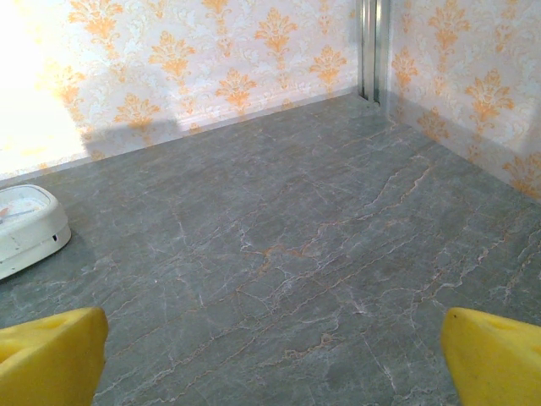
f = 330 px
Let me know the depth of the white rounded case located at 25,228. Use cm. roughly 26.3 cm
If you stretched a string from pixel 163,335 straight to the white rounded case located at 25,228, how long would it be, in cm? roughly 15.4 cm
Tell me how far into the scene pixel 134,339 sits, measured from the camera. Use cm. roughly 21.0 cm
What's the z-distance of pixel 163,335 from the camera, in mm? roughly 209 mm
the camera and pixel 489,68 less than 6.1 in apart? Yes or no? no
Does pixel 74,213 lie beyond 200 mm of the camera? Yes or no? yes
